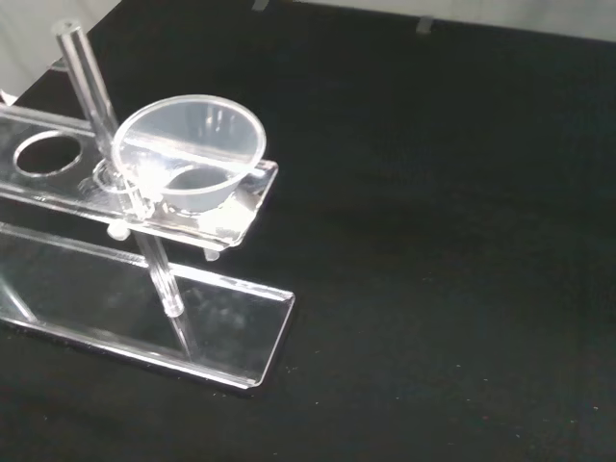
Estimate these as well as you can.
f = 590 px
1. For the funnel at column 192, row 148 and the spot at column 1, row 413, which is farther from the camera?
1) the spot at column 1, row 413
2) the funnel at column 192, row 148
1
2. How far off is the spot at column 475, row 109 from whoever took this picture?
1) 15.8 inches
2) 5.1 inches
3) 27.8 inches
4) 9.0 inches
3
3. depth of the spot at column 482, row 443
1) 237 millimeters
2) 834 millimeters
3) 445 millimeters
3
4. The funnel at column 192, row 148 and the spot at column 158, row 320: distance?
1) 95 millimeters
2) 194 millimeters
2
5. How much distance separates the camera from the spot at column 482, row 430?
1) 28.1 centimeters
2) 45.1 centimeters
2
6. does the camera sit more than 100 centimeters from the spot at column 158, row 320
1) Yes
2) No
2
